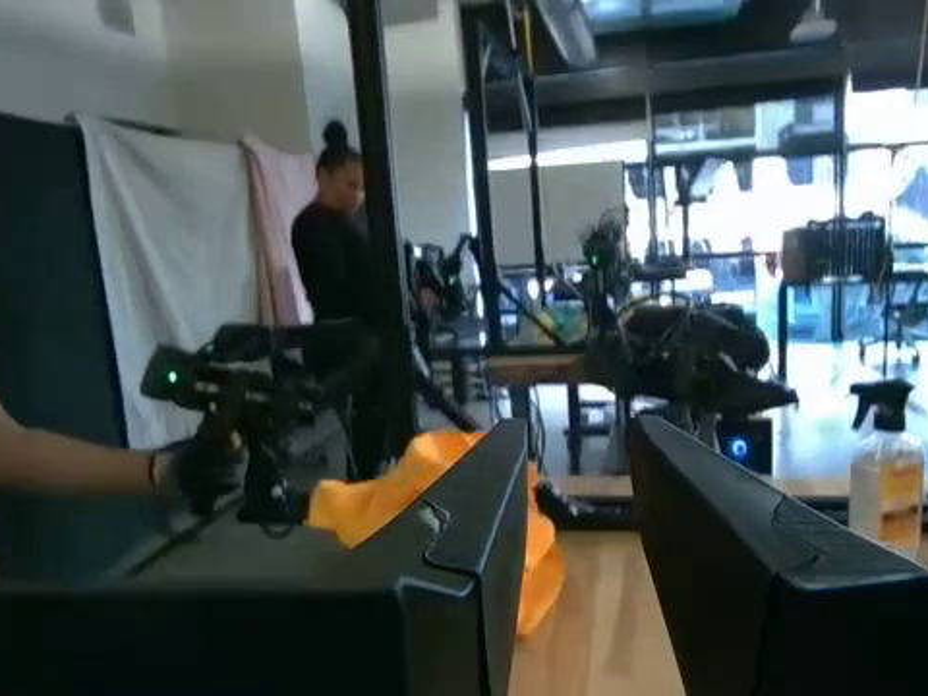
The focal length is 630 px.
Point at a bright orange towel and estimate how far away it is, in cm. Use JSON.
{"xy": [354, 509], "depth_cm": 71.8}
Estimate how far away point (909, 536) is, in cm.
73.0
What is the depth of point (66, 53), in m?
3.12
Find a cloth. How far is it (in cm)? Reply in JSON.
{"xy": [171, 184], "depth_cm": 293.4}
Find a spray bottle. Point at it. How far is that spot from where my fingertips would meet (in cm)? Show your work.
Where the fingertips would meet: pixel (594, 451), depth ≈ 10.9 cm
Spray bottle: pixel (888, 464), depth ≈ 70.3 cm
Forward = object depth − fingertip depth = 70.3 − 10.9 = 59.4 cm
Right of the fingertips ≈ 39.0 cm
Down from the fingertips ≈ 11.7 cm
Distance = √(forward² + right² + down²) = √(59.4² + 39.0² + 11.7²) = 72.0 cm
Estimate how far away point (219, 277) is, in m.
3.28
